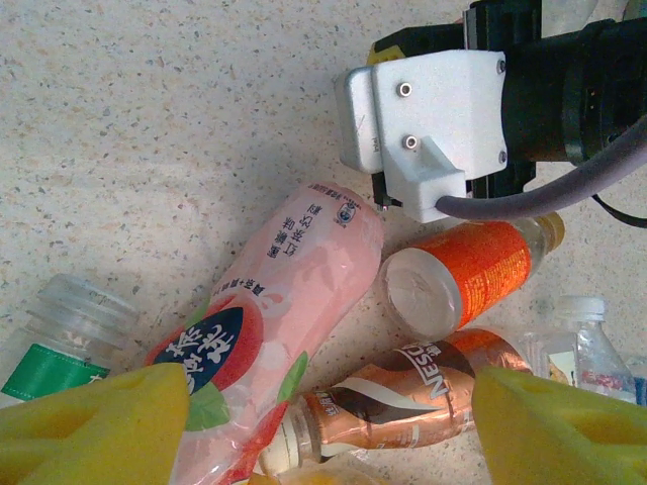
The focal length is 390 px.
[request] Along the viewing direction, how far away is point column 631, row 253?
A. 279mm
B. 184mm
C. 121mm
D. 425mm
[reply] D.
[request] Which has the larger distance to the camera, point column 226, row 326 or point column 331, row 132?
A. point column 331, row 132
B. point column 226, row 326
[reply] A.
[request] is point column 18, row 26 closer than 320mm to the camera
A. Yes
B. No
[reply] A.
